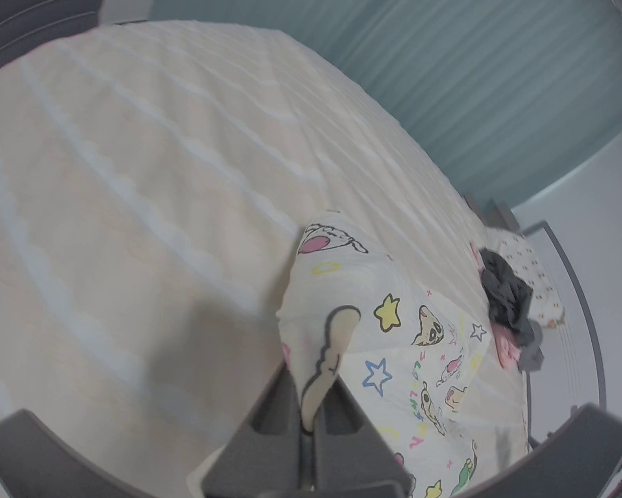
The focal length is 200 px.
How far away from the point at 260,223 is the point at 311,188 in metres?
0.083

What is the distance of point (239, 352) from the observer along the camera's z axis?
0.369 ft

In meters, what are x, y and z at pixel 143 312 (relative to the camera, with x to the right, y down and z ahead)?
(-0.093, 0.036, 0.091)

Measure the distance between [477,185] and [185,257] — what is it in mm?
1926

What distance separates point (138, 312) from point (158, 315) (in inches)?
0.47

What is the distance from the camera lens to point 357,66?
0.955 metres

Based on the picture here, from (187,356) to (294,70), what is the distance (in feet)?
2.020

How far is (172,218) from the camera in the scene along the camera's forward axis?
0.402ft

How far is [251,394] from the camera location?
104mm

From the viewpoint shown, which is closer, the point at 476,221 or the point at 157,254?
the point at 157,254

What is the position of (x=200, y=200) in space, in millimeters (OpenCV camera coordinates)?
(-84, -36, 140)

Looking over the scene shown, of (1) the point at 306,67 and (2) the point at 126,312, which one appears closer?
(2) the point at 126,312

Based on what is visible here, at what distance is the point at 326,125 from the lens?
341mm

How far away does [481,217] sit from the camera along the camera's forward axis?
1.328 m

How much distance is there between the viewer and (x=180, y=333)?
9.8 centimetres

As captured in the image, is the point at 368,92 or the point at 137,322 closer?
the point at 137,322

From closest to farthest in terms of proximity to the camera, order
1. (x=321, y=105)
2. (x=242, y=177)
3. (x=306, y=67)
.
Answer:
(x=242, y=177) < (x=321, y=105) < (x=306, y=67)

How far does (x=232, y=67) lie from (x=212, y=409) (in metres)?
0.450

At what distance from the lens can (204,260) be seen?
0.125 meters

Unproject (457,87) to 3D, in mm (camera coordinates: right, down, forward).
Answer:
(890, -965, 863)

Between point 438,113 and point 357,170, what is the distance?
1245mm

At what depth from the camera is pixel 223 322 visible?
11.5 centimetres

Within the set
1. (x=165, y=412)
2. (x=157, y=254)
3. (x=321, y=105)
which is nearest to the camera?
(x=165, y=412)
